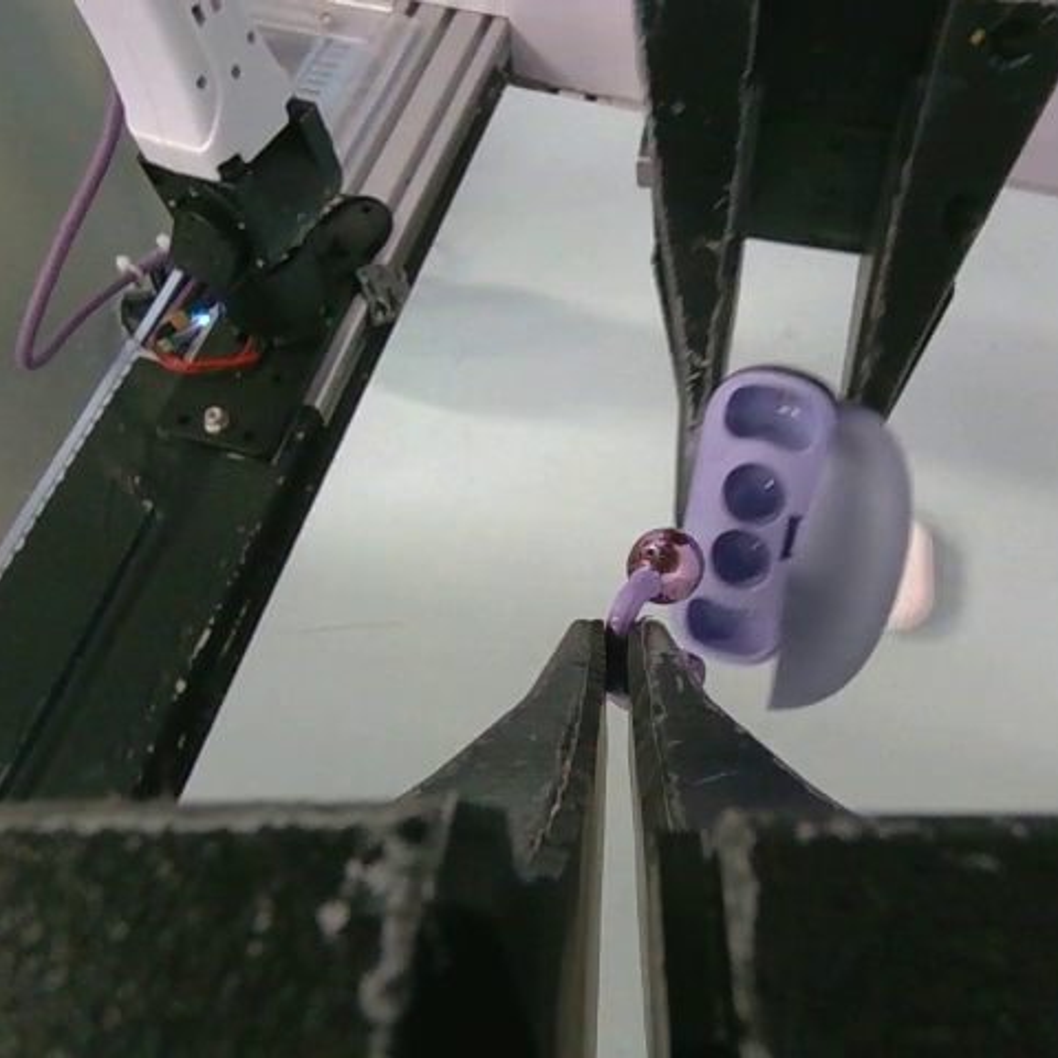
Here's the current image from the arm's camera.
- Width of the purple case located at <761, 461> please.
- Approx. 2.3 centimeters
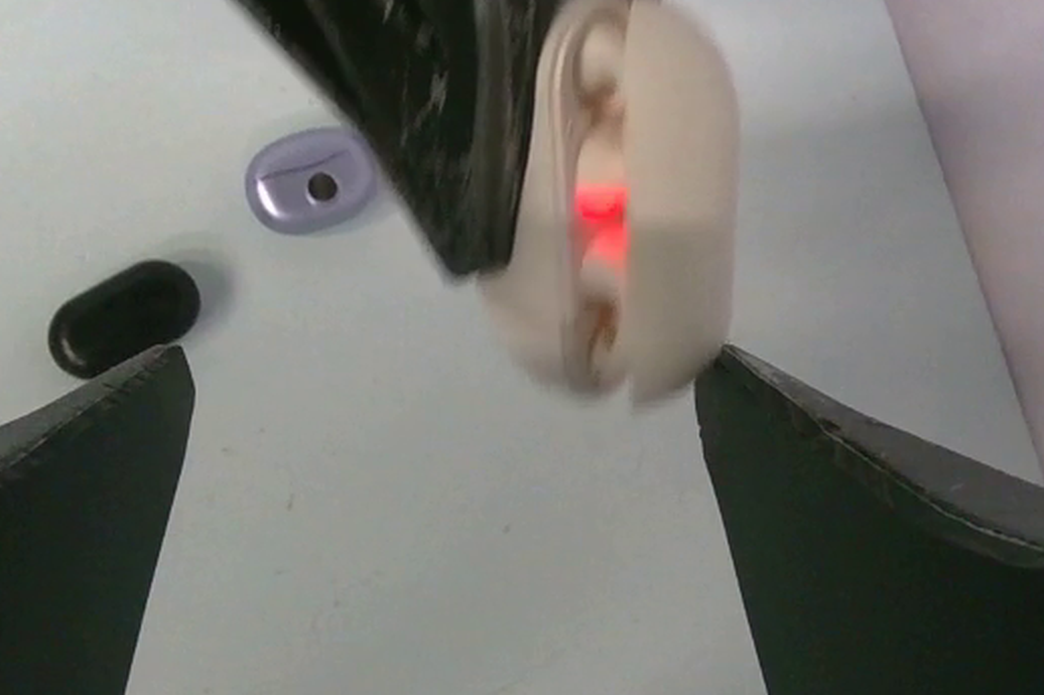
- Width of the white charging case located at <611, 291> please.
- Approx. 3.1 centimeters
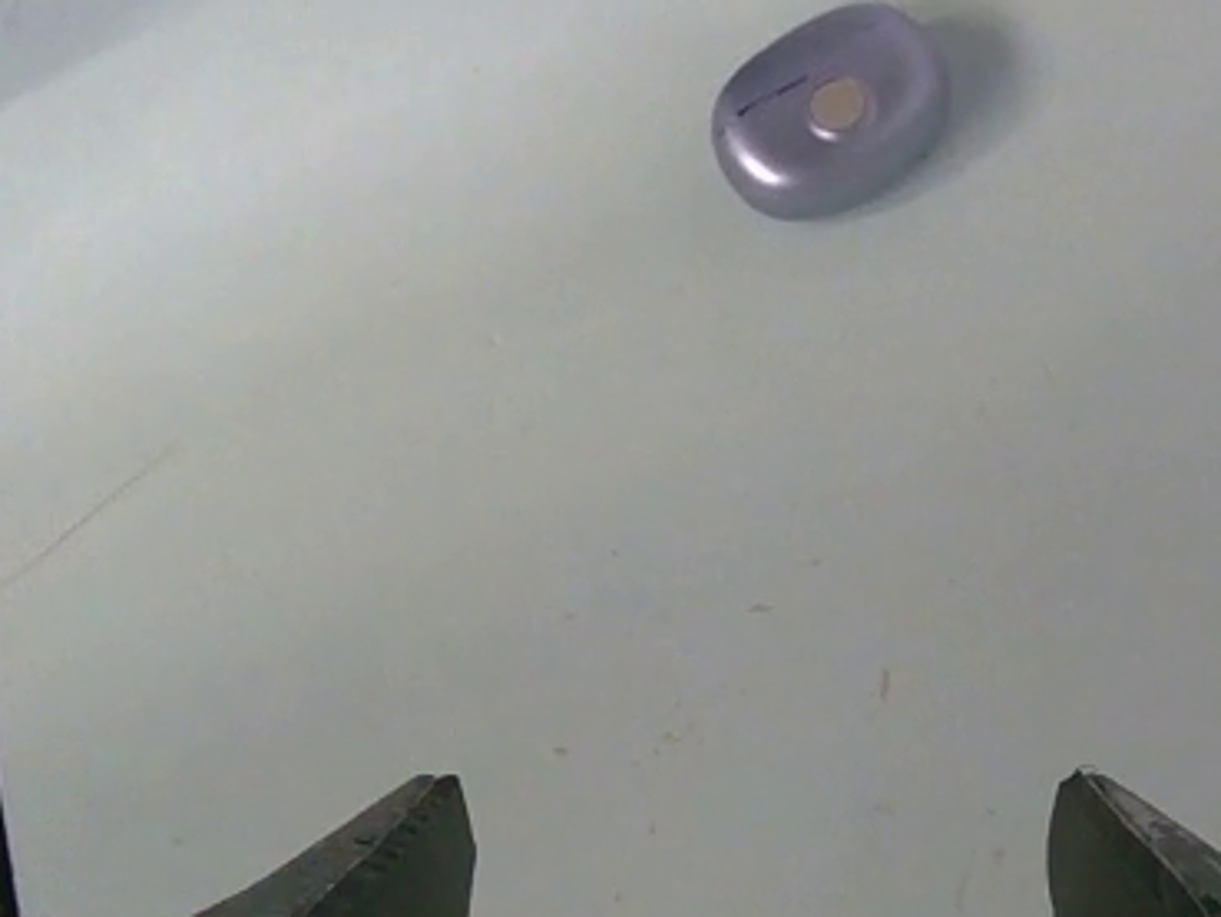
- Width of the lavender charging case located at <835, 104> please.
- Approx. 6.2 centimeters
